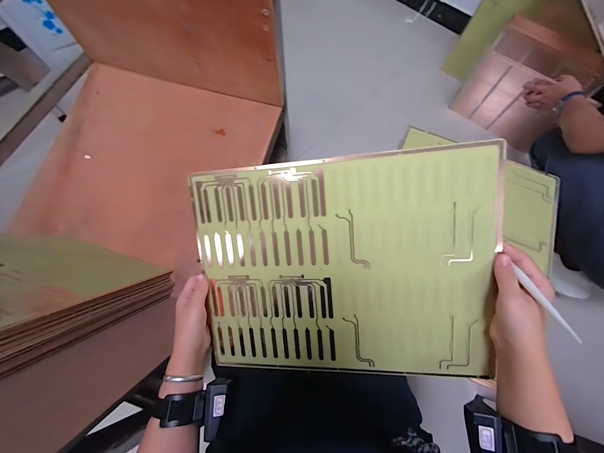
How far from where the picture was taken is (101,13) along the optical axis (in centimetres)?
61.5

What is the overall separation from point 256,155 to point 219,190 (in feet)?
1.07

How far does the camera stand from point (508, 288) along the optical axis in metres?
0.31

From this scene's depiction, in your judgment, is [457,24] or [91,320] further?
[457,24]

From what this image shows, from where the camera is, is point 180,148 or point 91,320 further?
point 180,148

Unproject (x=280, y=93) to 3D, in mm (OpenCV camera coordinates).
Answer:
(-54, -337, 645)

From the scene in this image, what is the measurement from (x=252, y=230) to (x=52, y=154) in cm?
72.8

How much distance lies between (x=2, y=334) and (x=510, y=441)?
630 millimetres

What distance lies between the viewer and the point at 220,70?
61.2 centimetres

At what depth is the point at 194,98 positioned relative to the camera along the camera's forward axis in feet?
2.31

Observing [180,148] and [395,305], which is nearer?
[395,305]

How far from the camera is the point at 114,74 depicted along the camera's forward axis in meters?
0.73

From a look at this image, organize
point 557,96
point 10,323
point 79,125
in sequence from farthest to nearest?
1. point 557,96
2. point 79,125
3. point 10,323

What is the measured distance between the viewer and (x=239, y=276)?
412mm

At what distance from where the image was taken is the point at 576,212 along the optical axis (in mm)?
701

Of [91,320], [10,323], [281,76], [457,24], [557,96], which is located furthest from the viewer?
[457,24]

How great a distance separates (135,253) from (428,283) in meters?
0.66

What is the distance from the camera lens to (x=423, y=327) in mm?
371

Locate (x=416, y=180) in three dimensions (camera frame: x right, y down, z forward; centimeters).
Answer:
(15.0, -6.0, 33.1)

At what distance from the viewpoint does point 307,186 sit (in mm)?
363

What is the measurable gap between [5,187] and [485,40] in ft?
5.90

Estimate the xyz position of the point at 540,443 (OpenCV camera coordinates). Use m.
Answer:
(0.261, 0.237, 0.278)

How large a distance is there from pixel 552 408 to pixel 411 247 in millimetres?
226
